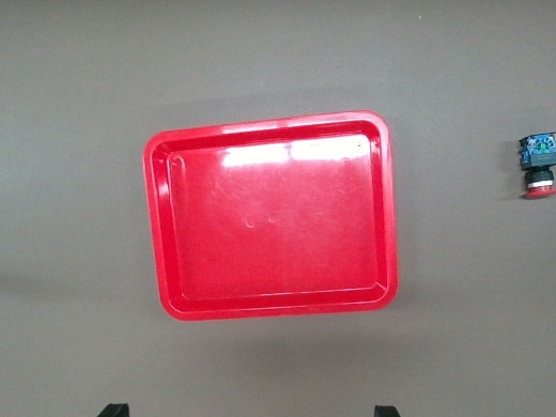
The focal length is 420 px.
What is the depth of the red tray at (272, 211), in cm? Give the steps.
True span ≈ 32.9 cm
Edges: (152, 225), (392, 208)
Span in the image = √((392 − 152)² + (225 − 208)²) = 241 px
Distance from the camera = focal length × true span / span in the image = 420 × 32.9 / 241 = 57.3 cm
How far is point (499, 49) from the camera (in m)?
0.531
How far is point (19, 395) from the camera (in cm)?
66.6
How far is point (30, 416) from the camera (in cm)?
66.9
